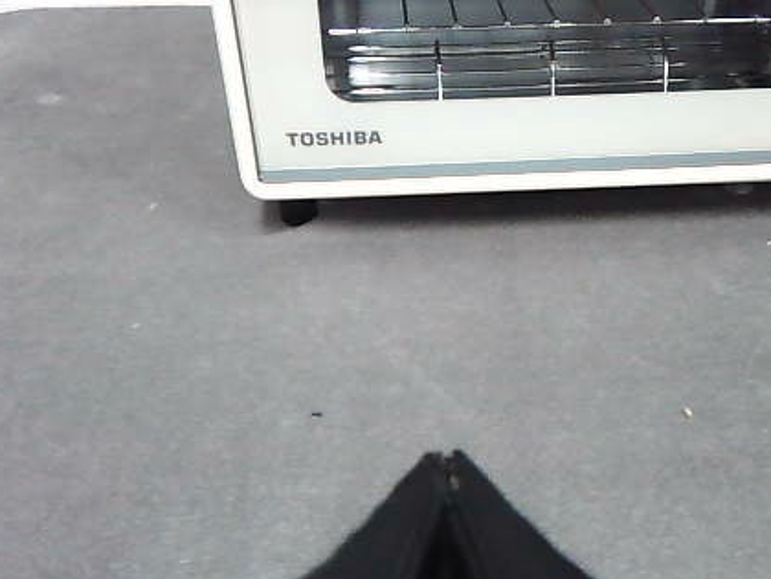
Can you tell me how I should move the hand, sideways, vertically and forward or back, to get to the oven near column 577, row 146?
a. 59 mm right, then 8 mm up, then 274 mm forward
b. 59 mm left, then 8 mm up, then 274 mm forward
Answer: a.
